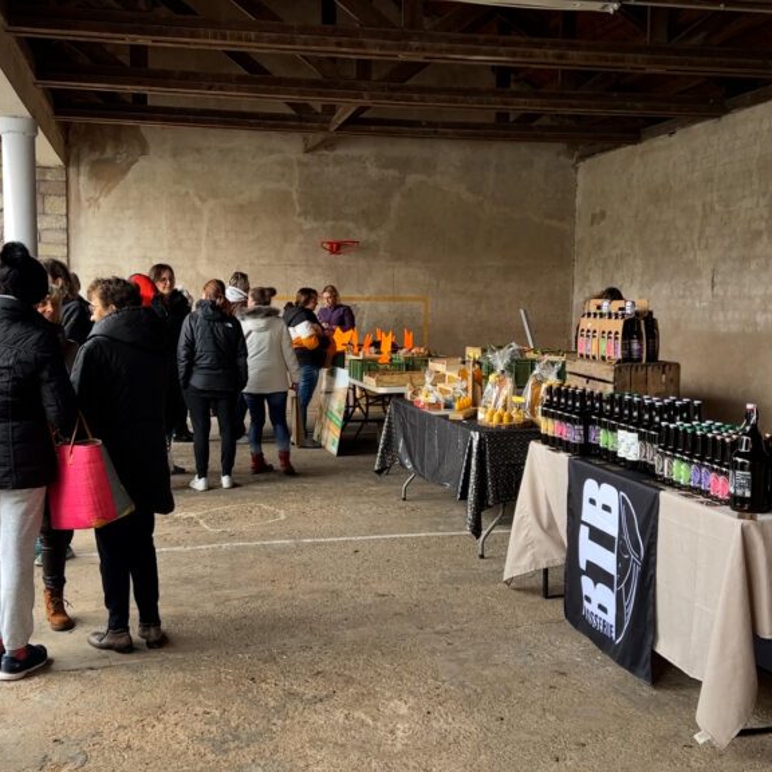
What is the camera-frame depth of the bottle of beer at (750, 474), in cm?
278.3
